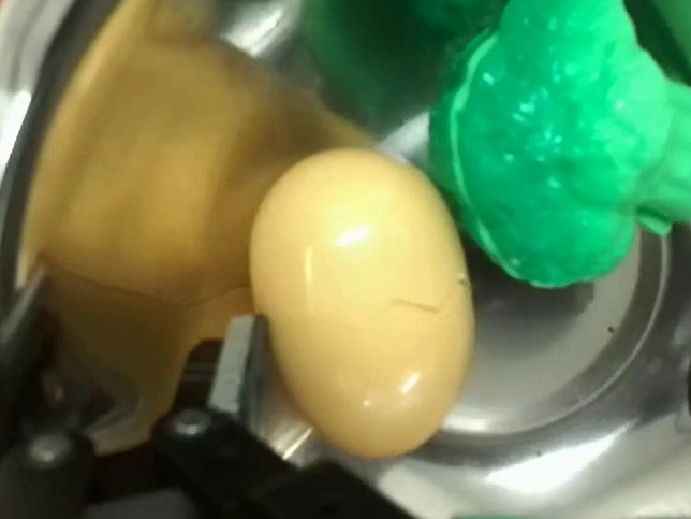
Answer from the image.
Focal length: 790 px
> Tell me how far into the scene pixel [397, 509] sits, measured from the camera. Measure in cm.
9.2
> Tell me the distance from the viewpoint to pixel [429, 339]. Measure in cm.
14.3
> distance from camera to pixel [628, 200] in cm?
13.7
